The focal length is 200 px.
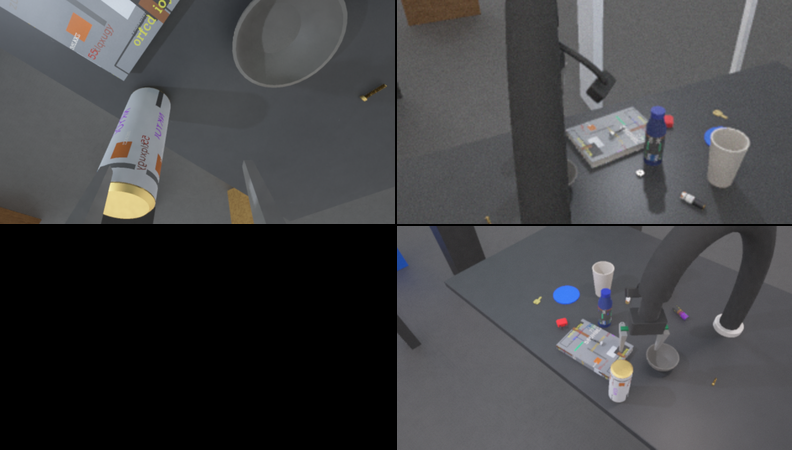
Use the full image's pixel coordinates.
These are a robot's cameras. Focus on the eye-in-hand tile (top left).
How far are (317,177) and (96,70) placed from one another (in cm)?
40.3

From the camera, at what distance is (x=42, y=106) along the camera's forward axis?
1.373 meters

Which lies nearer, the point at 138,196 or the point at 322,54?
the point at 138,196

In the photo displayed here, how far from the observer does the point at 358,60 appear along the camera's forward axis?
22.5 centimetres

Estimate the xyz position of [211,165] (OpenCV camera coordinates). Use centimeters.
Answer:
(2.4, 9.3, 34.9)

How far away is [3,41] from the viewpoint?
0.206 meters

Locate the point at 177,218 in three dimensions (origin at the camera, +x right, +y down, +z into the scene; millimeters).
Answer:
(-254, 1325, 2530)

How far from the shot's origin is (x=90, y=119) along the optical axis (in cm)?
146.0

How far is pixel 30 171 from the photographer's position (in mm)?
1873

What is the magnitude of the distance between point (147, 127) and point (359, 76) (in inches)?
9.88

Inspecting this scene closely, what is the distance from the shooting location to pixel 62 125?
1493 mm

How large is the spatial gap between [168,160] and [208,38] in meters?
1.674

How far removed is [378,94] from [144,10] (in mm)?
294

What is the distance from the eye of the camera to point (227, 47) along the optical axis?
0.213 metres

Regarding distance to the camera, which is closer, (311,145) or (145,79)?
(145,79)

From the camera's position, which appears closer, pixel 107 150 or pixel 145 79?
pixel 107 150

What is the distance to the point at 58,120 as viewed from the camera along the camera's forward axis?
146.5 cm
